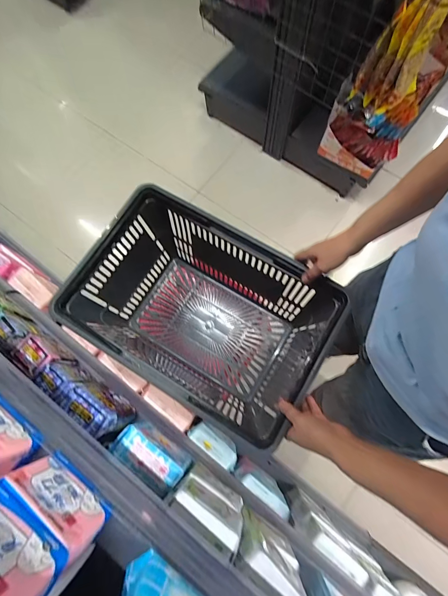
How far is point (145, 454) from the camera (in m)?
0.552
